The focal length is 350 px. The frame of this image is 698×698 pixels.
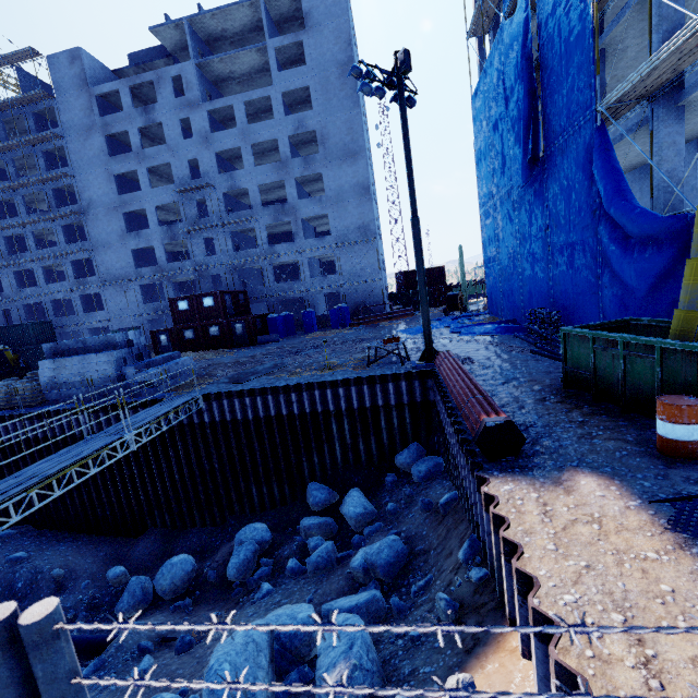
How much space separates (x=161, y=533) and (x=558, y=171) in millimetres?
23282

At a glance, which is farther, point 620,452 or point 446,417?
point 446,417

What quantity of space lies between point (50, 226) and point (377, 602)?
5179 centimetres

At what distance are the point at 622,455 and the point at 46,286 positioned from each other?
180ft

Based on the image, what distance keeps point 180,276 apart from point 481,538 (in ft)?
134

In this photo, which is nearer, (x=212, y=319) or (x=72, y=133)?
(x=212, y=319)

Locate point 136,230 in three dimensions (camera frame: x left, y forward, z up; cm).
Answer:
(2511, 4131, 1401)

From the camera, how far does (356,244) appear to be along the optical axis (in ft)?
118

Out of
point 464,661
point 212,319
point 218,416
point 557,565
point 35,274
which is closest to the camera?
point 557,565

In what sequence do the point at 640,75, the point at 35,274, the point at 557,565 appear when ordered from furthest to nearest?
the point at 35,274 → the point at 640,75 → the point at 557,565

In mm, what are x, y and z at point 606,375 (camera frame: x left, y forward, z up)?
(-5653, 7648, -586)

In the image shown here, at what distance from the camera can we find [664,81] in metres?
10.2

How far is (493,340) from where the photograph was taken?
17.3 m

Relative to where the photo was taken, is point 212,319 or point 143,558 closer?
point 143,558

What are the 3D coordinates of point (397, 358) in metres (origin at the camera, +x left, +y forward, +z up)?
(-2.29, 16.44, -0.44)

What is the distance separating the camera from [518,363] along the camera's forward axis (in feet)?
40.7

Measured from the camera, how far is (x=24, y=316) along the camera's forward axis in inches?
1683

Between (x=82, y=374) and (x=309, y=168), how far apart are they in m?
28.6

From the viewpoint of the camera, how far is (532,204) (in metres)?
17.1

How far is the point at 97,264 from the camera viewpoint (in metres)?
40.2

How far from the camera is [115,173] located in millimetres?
38156

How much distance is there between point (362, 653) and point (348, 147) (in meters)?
38.2

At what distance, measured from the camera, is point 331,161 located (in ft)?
115
